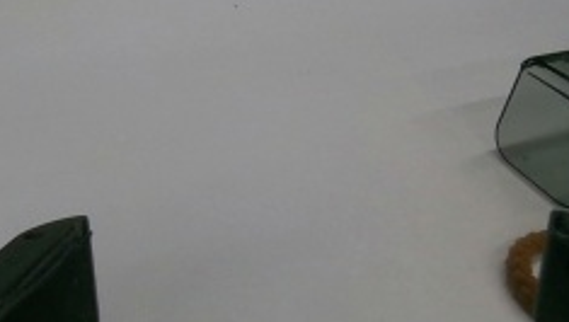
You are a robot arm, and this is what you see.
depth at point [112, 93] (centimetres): 27
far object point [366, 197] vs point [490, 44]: point [490, 44]
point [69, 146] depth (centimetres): 23
